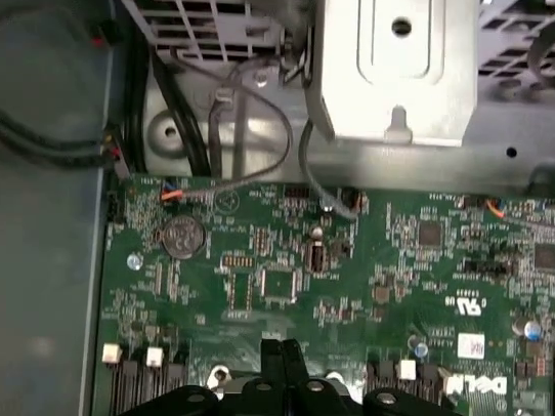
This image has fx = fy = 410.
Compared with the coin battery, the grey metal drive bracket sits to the right in the photo.
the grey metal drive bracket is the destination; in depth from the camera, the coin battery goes closer
